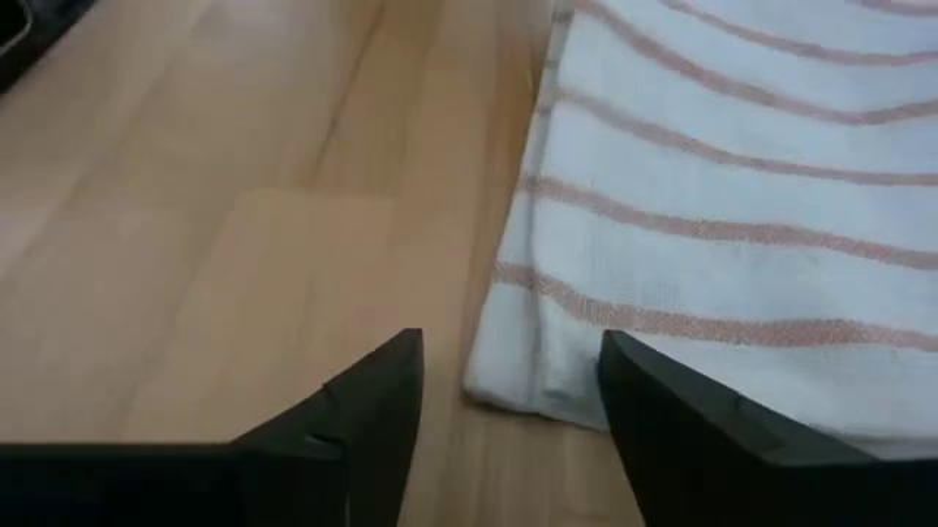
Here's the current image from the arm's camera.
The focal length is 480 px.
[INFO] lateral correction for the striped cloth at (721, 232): Right.
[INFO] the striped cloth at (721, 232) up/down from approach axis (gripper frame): 1.6 centimeters up.
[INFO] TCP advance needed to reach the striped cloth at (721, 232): 3.8 centimeters.
